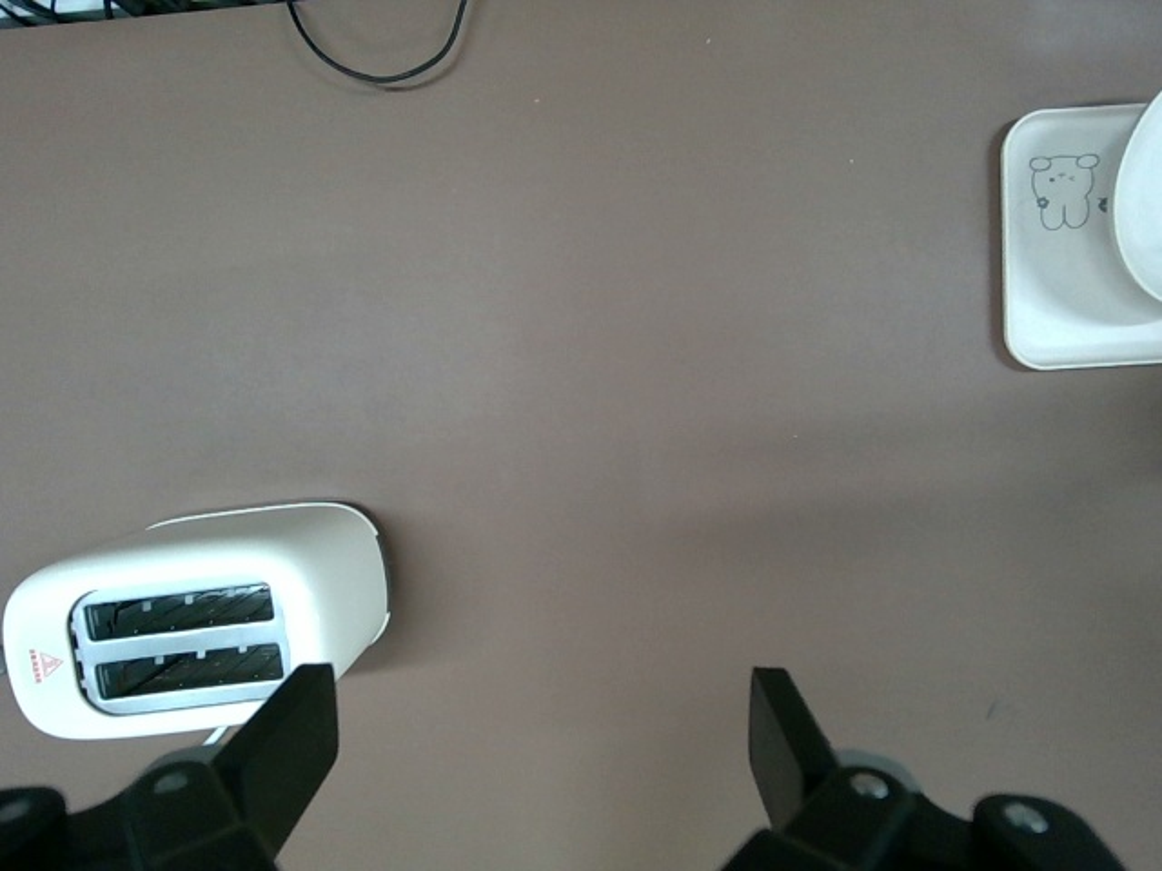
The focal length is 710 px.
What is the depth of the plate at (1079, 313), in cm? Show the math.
True size ≈ 22.1 cm
Edges: (1070, 110), (1085, 365)
Size in pixels = √((1085 − 1070)² + (365 − 110)²) = 255 px
Distance = focal length × true size / size in pixels = 710 × 22.1 / 255 = 61.5 cm
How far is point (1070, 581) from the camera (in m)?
0.635
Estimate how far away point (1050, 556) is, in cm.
63.3
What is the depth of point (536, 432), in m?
0.625
